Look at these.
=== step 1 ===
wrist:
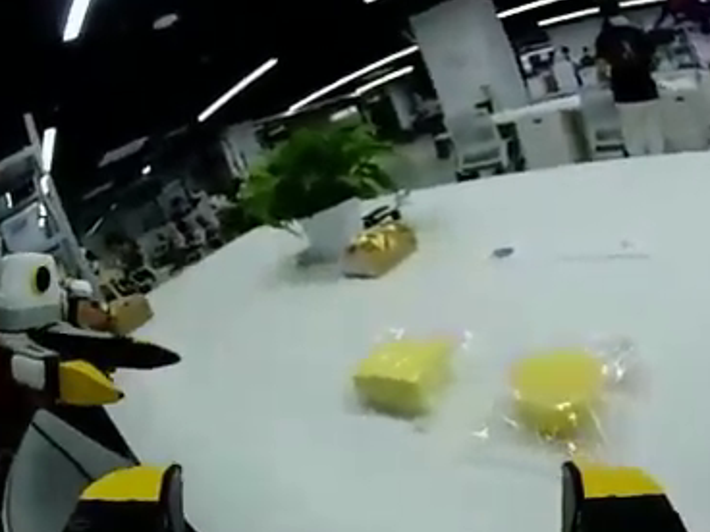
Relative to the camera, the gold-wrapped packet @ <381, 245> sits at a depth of 31.4 inches.
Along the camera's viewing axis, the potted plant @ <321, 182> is 35.6 inches out.
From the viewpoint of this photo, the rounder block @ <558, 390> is 11.3 inches away.
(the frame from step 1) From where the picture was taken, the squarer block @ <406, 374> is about 15.2 inches away.
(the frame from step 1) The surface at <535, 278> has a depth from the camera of 21.3 inches.
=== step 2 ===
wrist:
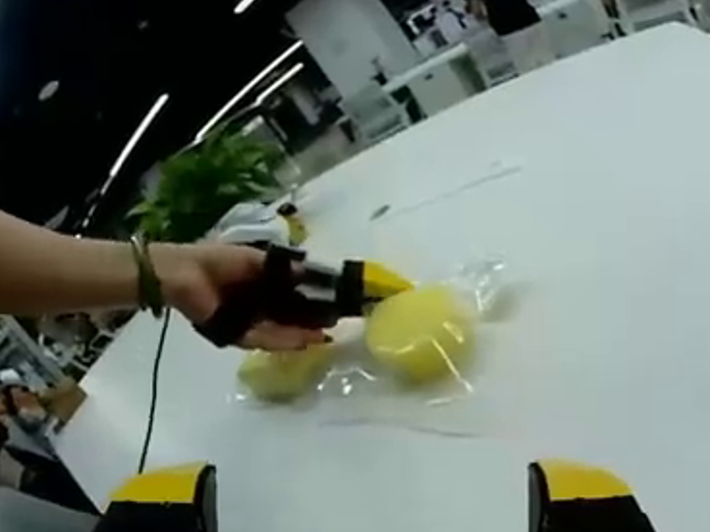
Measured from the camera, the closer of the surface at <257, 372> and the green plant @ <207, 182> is the surface at <257, 372>.
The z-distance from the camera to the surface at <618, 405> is 7.1 inches.
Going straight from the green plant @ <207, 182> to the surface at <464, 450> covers 32.7 inches.
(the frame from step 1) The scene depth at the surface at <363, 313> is 26.2 inches.
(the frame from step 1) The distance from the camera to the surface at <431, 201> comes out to 47.6 inches.
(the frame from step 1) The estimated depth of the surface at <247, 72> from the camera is 196.7 inches.
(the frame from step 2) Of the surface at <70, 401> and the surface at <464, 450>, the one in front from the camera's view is the surface at <464, 450>.
